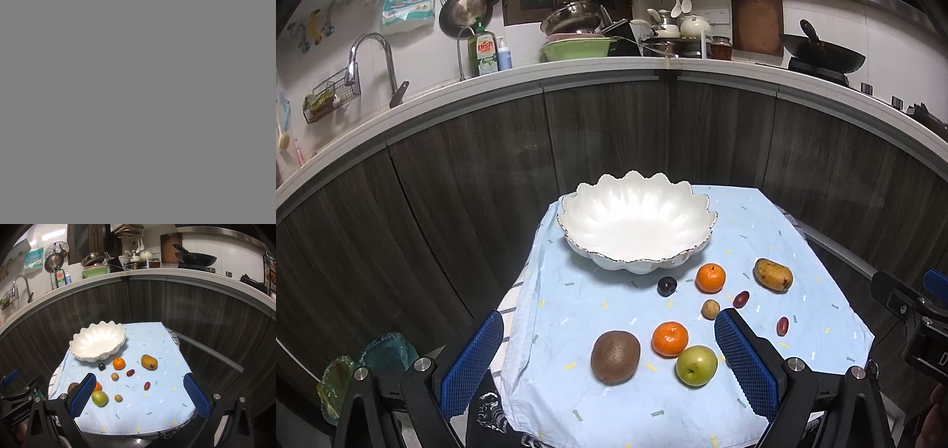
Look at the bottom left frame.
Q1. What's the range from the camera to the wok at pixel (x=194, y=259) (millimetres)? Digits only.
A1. 452

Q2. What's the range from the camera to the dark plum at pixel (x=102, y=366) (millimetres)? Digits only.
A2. 382

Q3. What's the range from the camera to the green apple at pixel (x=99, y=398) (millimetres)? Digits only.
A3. 254

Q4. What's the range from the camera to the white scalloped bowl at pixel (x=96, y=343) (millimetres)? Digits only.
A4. 527

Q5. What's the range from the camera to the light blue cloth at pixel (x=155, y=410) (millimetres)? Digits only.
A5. 253

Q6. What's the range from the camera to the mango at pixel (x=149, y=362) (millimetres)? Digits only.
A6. 362

